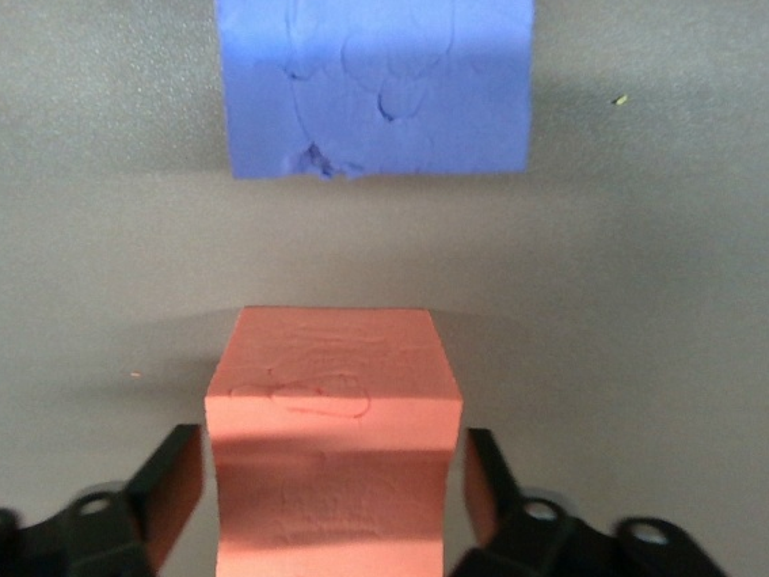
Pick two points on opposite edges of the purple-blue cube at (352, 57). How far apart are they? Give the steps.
Real size ≈ 6.0 cm
Edge pixels: (220, 57), (530, 57)
Size in pixels = 530 − 220 = 310 px
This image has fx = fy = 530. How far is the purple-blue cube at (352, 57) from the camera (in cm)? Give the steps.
Distance from the camera = focal length × real size / size in pixels = 530 × 6.0 / 310 = 10.3 cm
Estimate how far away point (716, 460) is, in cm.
20.5
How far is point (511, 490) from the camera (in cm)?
12.0
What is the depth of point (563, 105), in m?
0.162
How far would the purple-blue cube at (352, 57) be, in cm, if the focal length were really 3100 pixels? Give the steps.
Distance from the camera = focal length × real size / size in pixels = 3100 × 6.0 / 310 = 60.0 cm
